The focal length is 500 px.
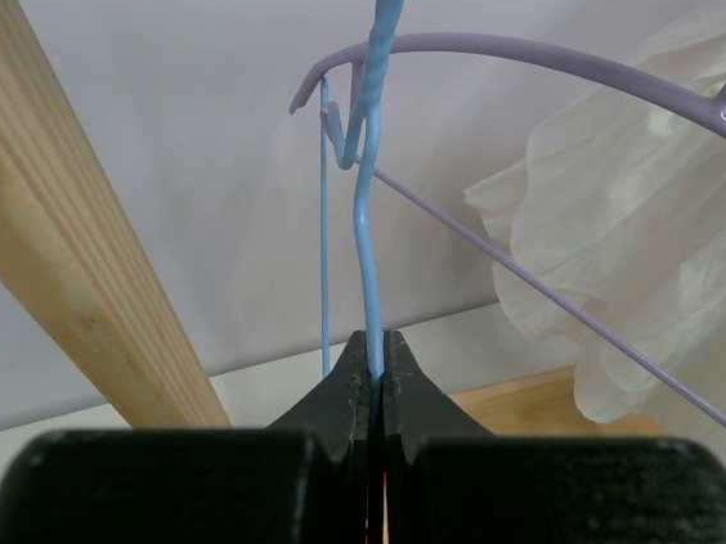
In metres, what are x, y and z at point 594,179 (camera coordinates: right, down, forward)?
(0.150, -0.061, 0.321)

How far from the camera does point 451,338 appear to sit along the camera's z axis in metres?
0.658

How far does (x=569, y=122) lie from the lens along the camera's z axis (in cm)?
37.2

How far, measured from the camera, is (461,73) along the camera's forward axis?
0.440 metres

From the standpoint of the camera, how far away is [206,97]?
1.285 feet

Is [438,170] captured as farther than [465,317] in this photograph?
No

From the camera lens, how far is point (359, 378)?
0.339 ft

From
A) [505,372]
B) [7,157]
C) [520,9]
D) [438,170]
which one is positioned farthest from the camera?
[505,372]

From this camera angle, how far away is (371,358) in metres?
0.117

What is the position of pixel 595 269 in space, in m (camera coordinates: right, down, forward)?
(0.172, -0.002, 0.366)

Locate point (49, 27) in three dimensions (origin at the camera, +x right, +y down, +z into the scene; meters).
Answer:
(-0.201, -0.157, 0.328)

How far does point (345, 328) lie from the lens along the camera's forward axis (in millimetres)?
652

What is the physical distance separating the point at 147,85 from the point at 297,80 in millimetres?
112

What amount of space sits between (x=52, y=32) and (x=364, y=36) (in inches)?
8.45

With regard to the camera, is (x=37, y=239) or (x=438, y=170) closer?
(x=37, y=239)

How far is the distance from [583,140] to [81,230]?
31.8cm

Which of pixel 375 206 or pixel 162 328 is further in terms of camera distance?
pixel 375 206

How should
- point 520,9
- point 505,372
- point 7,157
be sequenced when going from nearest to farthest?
point 7,157 → point 520,9 → point 505,372

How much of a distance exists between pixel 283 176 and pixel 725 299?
0.358m

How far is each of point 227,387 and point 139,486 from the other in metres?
0.613

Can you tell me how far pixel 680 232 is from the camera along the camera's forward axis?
313 mm

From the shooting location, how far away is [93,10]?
1.082ft

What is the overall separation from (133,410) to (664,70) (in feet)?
1.078
